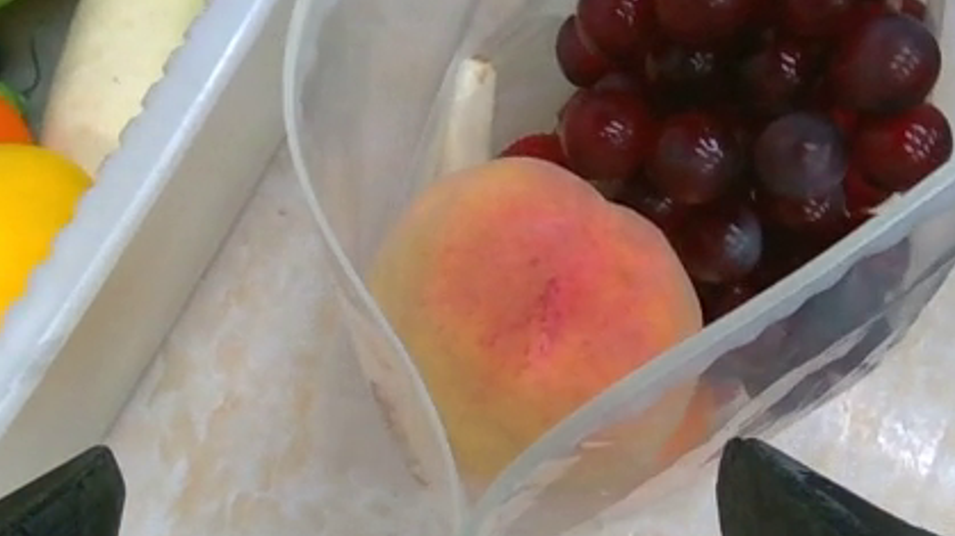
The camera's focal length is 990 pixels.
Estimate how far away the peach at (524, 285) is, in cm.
21.8
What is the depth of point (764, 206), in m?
0.232
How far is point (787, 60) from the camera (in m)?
0.212
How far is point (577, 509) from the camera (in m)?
0.200
